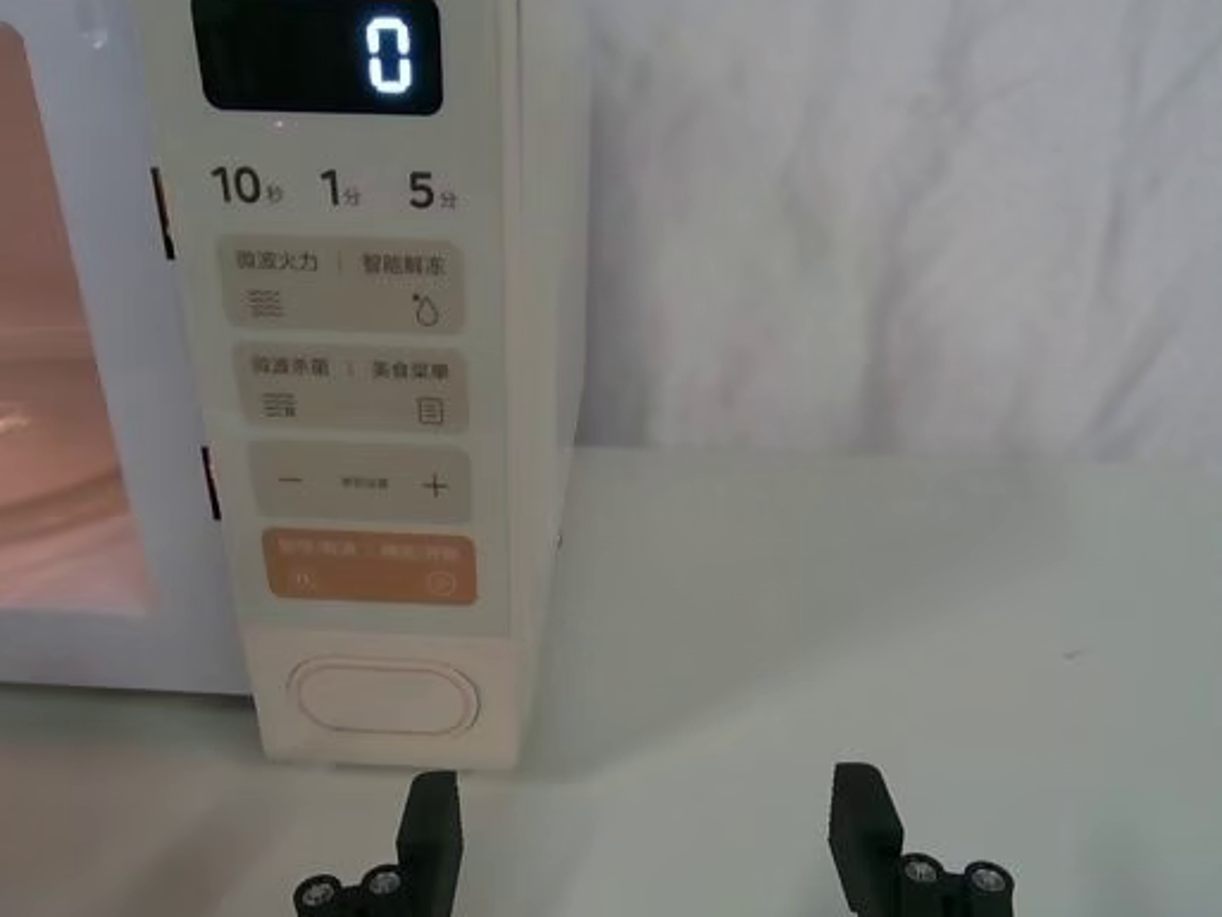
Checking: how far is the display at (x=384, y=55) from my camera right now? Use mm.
200 mm, roughly.
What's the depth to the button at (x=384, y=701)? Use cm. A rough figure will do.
About 28 cm.
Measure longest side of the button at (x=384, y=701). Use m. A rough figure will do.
Best guess, 0.06 m.
